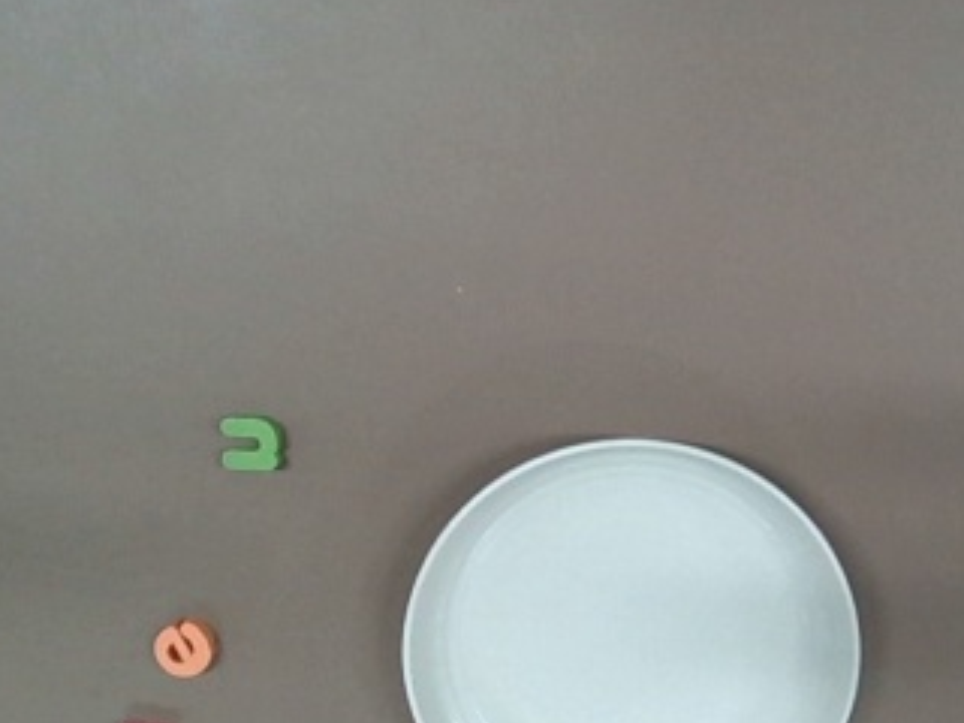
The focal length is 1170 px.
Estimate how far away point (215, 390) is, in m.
0.50
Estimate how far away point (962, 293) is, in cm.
49.4
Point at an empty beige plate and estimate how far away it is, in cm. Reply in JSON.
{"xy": [631, 652], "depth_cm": 52.5}
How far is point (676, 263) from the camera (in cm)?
49.1
